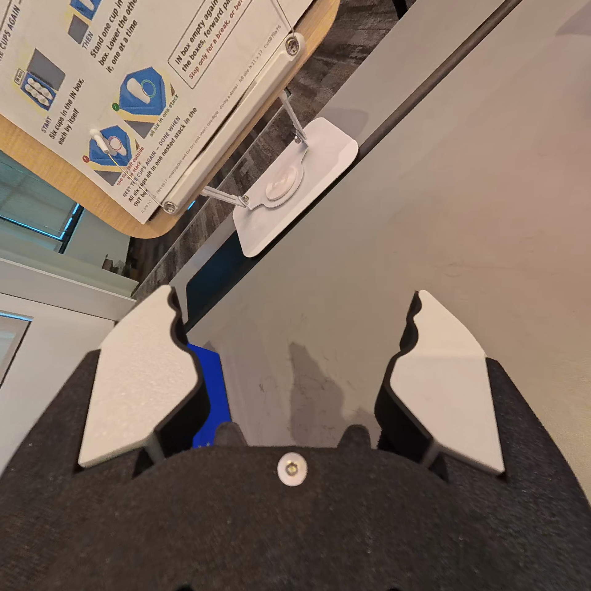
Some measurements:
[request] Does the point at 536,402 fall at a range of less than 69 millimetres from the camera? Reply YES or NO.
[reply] NO
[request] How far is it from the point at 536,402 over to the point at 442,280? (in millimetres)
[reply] 97 millimetres
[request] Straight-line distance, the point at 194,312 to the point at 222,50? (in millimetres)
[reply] 356 millimetres
